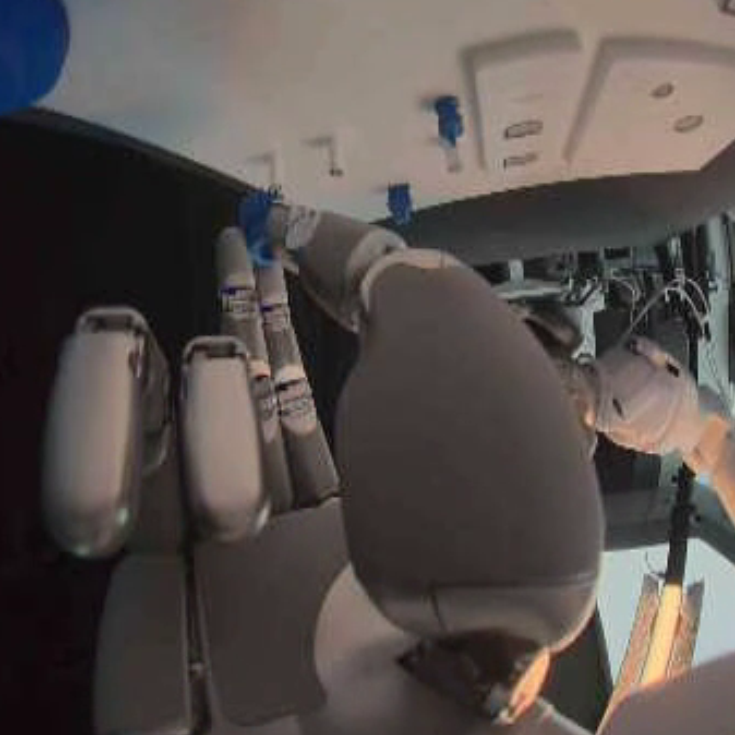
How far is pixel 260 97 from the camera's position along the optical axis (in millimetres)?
111

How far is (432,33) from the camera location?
87mm

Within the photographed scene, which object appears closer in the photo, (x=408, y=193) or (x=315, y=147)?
(x=315, y=147)

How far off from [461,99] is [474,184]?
0.112 m

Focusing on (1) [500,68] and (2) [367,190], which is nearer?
(1) [500,68]

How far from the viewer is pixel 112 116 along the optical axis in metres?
0.087

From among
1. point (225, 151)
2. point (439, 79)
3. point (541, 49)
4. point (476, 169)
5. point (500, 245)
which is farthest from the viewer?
point (500, 245)

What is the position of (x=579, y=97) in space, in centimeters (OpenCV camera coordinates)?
(11.7, -11.1, 10.8)

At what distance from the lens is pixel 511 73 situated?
3.82 inches

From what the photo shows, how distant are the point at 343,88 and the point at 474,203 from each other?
8.11 inches

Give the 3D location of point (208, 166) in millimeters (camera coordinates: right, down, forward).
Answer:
(-103, -103, 155)

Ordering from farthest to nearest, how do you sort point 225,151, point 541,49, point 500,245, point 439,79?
point 500,245, point 225,151, point 439,79, point 541,49

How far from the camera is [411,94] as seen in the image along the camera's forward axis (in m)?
0.124

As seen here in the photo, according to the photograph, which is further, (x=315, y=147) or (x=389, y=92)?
(x=315, y=147)

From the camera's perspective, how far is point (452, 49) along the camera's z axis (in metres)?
0.095

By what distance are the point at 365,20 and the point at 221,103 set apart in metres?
0.077

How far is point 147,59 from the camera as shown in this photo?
69 millimetres

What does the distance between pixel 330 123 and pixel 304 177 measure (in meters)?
0.061

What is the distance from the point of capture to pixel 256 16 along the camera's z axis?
6.9 centimetres

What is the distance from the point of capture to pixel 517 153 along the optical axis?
0.166 metres

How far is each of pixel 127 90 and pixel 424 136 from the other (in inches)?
6.52

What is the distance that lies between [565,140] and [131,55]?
9.53 inches

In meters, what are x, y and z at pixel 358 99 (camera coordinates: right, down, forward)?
(-0.003, -0.109, 0.125)
